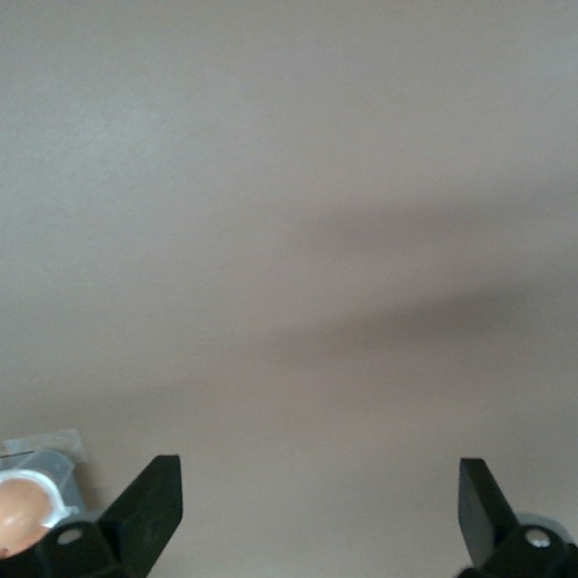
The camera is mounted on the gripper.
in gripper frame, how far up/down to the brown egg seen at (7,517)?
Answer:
down by 0.116 meters
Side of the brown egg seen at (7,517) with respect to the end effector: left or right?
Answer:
left
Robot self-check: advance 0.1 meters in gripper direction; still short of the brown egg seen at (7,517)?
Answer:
yes
